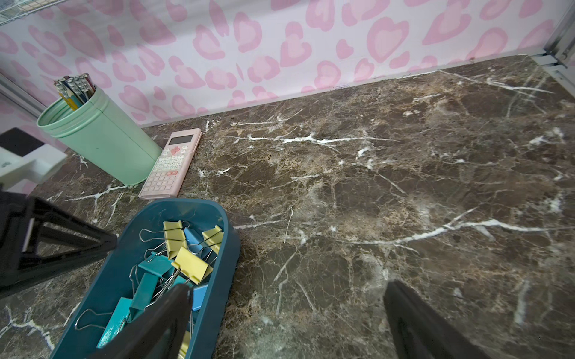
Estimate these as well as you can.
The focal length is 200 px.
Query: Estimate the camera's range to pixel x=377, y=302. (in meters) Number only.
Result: 0.221
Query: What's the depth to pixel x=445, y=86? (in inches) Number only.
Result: 14.2
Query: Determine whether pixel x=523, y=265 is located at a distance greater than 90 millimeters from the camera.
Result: yep
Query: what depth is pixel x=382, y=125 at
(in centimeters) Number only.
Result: 34.9
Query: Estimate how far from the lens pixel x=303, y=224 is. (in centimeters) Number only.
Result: 29.0
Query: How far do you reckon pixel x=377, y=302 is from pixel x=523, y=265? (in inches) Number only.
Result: 6.0
